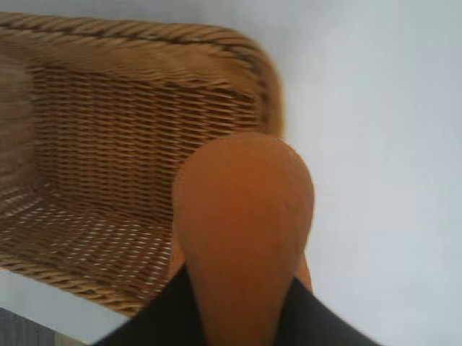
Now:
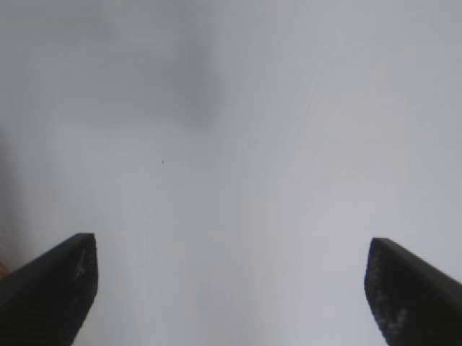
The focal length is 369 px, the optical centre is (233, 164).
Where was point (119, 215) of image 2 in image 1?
[435, 84]
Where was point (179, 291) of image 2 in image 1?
out of view
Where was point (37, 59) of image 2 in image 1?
out of view
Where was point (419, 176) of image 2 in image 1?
out of view
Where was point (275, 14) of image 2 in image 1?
out of view
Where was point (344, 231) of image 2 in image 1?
out of view
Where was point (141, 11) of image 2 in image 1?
out of view
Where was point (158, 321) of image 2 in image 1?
[434, 228]
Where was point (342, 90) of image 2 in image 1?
out of view
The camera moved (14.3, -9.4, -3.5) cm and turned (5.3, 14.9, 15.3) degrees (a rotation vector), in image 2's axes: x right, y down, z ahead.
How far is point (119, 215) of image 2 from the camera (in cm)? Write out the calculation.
Match in image 1: (435, 84)
Lens distortion: small
Without the rotation = (435, 84) rotated by (-5.3, -14.9, -15.3) degrees = (302, 92)
Shift in x = 302 - 119 = 183 px
Pixels from centre = 302 - 233 = 69 px
Depth = (focal length × move right - pixels from centre × move ahead) / shift = (369 × 14.3 - 69 × (-3.5)) / 183 = (5276.7 - (-241.5)) / 183 = 5518.2 / 183 = 30.2 cm
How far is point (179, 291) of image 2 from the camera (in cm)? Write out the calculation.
Match in image 1: out of view, so can't triangulate
Depth ≈ 31.5 cm
